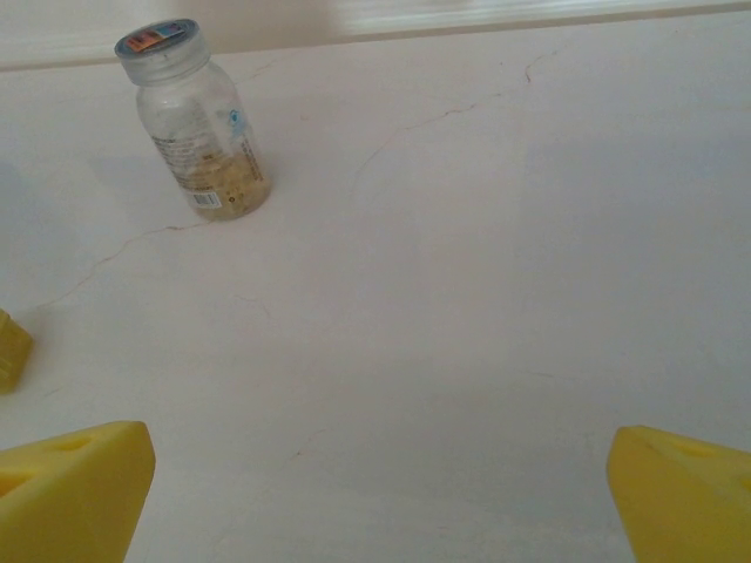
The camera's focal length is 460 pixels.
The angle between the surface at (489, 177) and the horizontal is 0 deg.
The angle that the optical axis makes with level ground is 50 deg.
